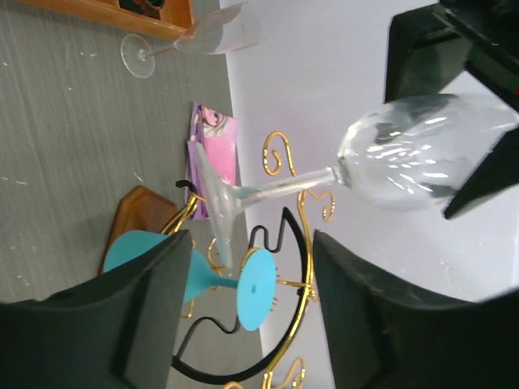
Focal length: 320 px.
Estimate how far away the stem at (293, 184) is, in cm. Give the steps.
True size ~ 5.9 cm
Endpoints: (239, 197), (336, 175)
Apparent size = sqrt((336 - 239)**2 + (197 - 175)**2) = 99 px
Distance from the camera = focal length * true size / apparent size = 320 * 5.9 / 99 = 19.1 cm
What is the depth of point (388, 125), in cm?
17.4
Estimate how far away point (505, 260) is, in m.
0.630
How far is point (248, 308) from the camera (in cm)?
29.1
